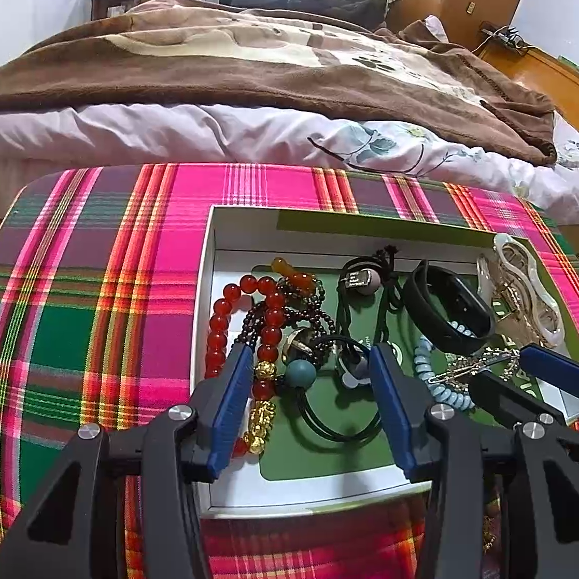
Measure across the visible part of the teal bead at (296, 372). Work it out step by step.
True size: about 1.3 cm
Opposite edges: (285, 371), (316, 376)
Size in pixels = sqrt((316 - 285)^2 + (376 - 371)^2) = 31 px
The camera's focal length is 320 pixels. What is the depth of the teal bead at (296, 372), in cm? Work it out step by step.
Distance from the camera = focal length * true size / size in pixels = 320 * 1.3 / 31 = 13.4 cm
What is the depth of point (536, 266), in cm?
19.4
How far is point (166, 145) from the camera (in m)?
0.369
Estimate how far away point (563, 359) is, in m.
0.136
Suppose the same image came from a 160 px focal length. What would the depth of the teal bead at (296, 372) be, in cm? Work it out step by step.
Distance from the camera = focal length * true size / size in pixels = 160 * 1.3 / 31 = 6.7 cm
